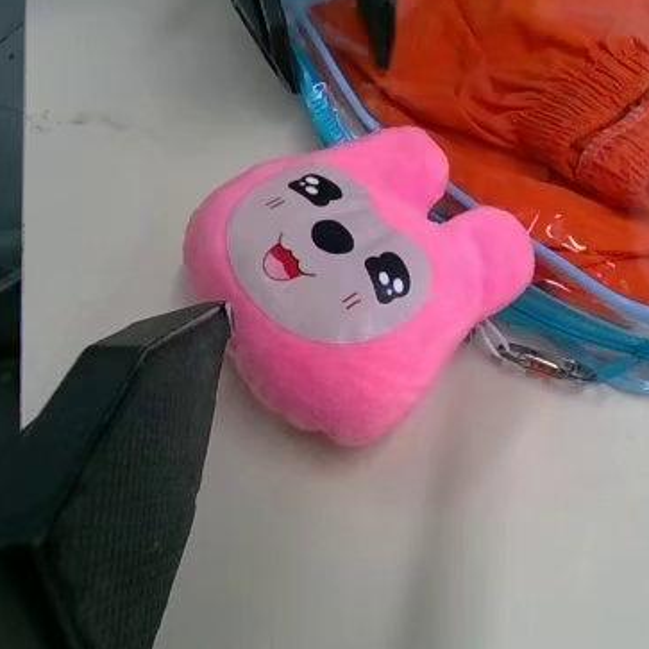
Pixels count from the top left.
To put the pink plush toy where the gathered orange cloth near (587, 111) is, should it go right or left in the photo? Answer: right
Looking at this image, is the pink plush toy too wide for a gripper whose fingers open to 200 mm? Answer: no
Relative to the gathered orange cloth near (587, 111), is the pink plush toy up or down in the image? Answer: down
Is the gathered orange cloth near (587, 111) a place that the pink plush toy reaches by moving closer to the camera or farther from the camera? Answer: farther
